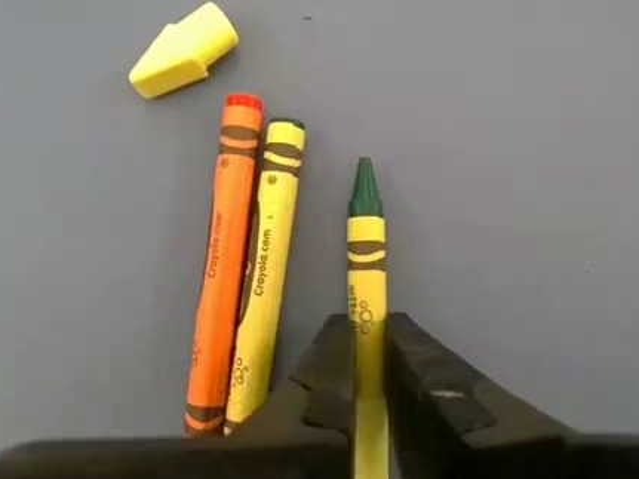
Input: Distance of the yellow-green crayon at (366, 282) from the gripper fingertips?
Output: 16 mm
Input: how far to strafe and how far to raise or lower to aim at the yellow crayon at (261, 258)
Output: left by 23 mm / up by 21 mm
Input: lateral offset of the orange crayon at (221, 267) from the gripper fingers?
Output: left by 32 mm
